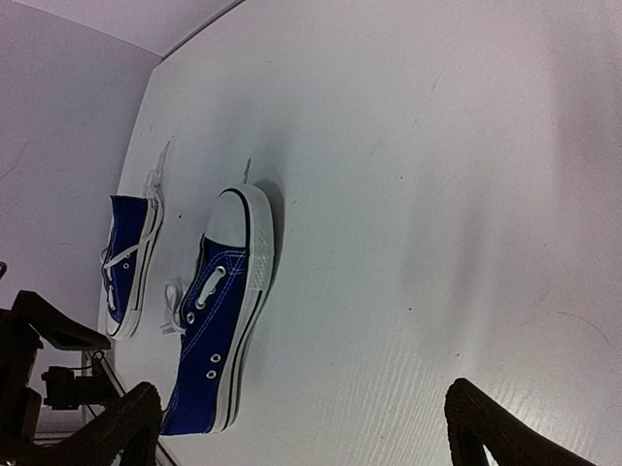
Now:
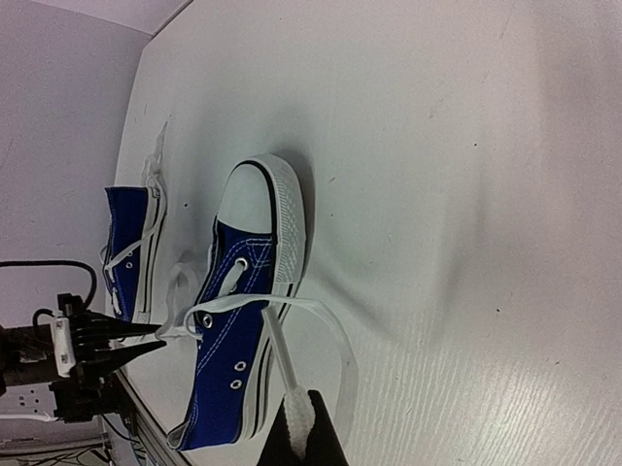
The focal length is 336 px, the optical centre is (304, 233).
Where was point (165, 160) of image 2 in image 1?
[165, 175]
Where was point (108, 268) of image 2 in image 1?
[107, 267]
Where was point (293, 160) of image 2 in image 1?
[268, 188]
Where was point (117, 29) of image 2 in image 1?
[129, 48]
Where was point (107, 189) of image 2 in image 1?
[112, 197]
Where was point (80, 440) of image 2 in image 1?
[65, 431]
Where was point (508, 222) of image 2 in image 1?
[421, 239]
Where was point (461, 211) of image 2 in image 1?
[386, 230]
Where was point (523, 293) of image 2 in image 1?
[430, 296]
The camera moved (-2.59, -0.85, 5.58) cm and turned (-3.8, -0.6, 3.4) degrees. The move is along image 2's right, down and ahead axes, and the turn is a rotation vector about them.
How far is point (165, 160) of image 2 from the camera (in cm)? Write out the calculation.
Match in image 1: (165, 175)
Lens distortion: too large to triangulate
Depth by eye ≈ 44.2 cm
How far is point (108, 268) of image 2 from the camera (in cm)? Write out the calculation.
Match in image 1: (107, 267)
Lens distortion: too large to triangulate
Depth by eye ≈ 40.3 cm
